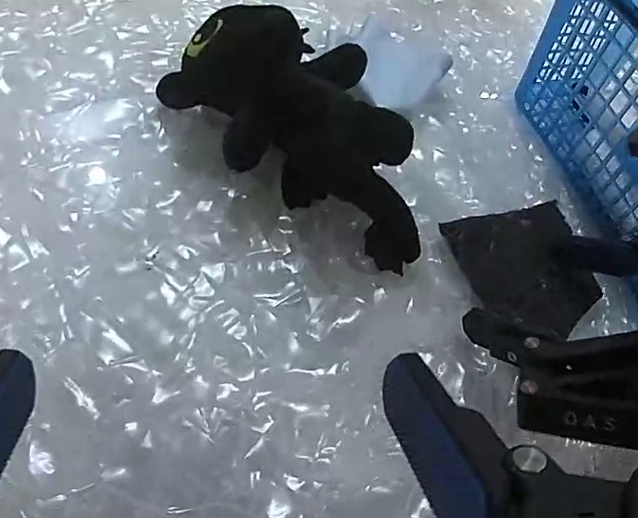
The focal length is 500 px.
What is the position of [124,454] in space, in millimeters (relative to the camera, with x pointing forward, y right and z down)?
(172, -72, 78)

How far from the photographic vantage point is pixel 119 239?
0.21 meters

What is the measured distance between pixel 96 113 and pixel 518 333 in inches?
9.47

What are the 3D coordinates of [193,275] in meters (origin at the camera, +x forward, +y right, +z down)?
(0.214, -0.055, 0.007)

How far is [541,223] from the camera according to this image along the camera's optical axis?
271mm

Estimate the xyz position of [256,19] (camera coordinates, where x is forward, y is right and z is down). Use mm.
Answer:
(226, -27, -120)

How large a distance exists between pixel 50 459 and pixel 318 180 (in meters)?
0.17

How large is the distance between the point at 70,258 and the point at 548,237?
9.95 inches

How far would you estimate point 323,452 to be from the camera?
0.19 m

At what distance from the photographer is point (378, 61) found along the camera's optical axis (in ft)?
0.97

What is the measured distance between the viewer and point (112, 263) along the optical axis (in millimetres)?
205

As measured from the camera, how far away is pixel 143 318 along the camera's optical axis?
199 millimetres

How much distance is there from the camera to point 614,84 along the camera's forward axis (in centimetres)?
23.8

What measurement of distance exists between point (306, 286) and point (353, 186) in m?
0.05

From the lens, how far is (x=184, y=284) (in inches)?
8.30

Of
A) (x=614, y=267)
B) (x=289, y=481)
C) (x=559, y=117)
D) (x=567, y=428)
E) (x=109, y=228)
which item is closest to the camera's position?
(x=567, y=428)

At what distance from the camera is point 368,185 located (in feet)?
0.76

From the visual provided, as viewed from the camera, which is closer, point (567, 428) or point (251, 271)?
point (567, 428)

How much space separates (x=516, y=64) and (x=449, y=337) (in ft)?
0.85

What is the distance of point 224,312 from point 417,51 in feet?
0.72

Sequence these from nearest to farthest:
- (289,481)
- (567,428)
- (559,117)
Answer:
(567,428), (289,481), (559,117)

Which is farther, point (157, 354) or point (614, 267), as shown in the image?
point (614, 267)

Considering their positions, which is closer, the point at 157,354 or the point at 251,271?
the point at 157,354
